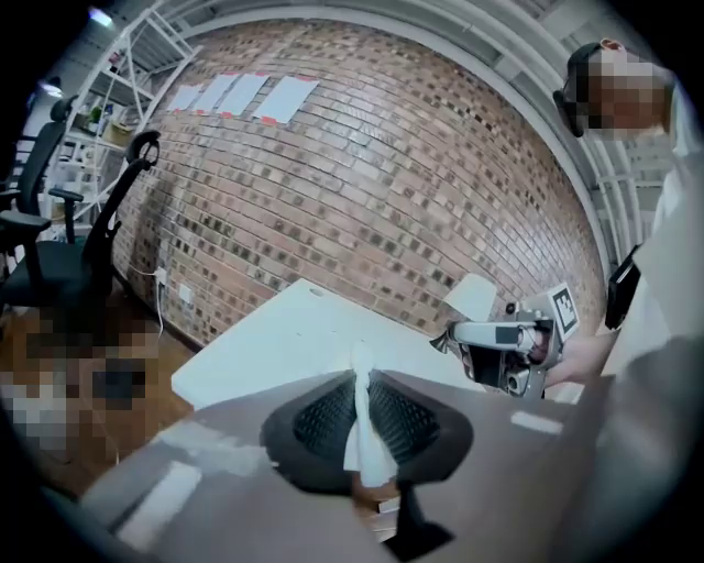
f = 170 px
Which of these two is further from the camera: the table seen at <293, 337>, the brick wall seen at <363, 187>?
brick wall
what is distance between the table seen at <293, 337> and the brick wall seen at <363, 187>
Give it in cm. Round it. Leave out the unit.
62
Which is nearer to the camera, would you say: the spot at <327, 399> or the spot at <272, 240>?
spot at <327, 399>
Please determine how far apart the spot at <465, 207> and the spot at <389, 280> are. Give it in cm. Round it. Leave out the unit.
51
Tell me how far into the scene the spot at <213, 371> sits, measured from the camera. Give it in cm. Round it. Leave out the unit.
17
